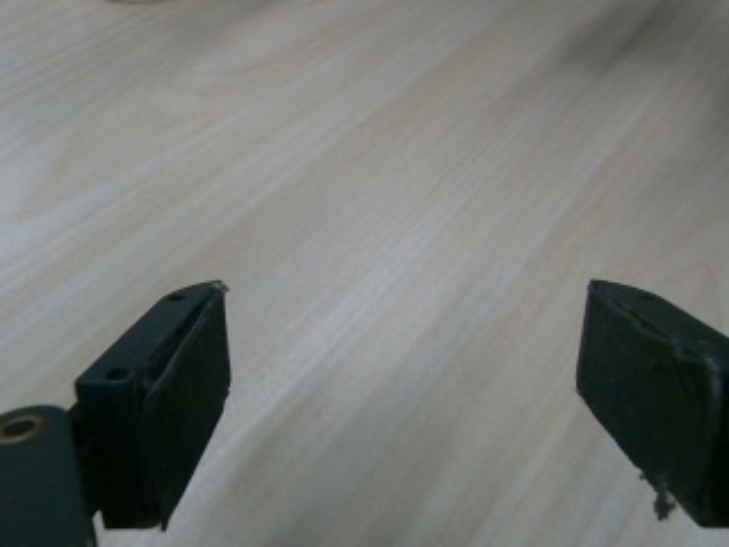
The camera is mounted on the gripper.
which one is more distant point column 272, row 358 or point column 149, row 80
Use a full sentence. Given point column 272, row 358 and point column 149, row 80, the farther one from the lens is point column 149, row 80.
Determine whether point column 167, row 461 is positioned at a distance of less than 10 centimetres from the camera. (Y/N) Y
Looking at this photo, is point column 14, row 39 or point column 69, row 258 farther from where the picture was taken? Use a full sentence. Of the two, point column 14, row 39 and point column 69, row 258, the farther is point column 14, row 39.
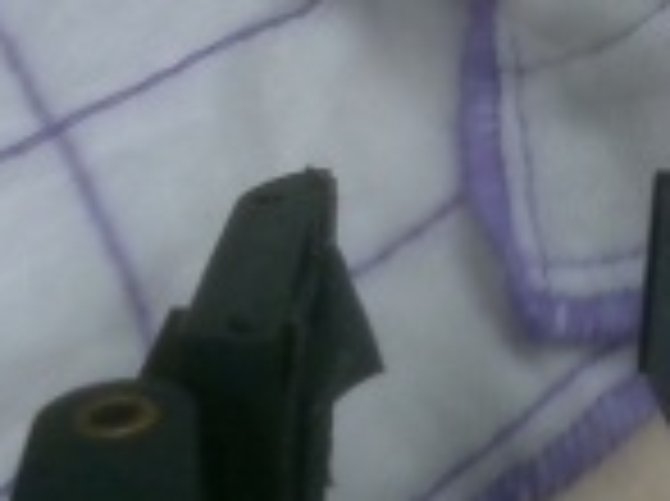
Determine whether point column 640, row 107 is positioned at a distance of less than 30 centimetres from the camera. (Y/N) Y
